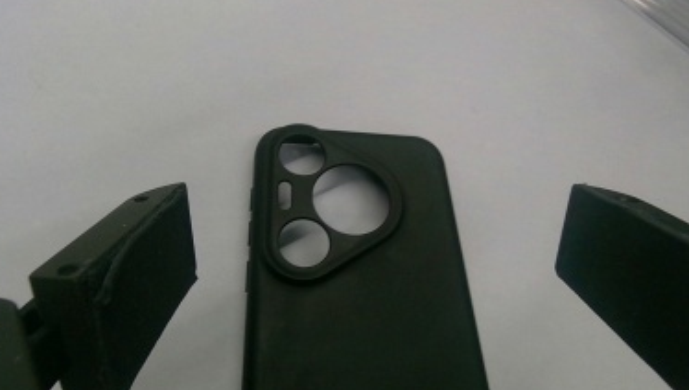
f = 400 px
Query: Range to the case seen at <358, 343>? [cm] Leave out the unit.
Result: 12.5
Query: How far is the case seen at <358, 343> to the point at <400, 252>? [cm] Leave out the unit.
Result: 3.5
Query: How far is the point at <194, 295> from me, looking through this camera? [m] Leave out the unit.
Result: 0.133
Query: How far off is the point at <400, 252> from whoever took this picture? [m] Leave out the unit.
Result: 0.143
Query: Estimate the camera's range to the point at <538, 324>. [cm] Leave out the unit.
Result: 15.1
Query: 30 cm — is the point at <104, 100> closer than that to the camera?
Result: Yes
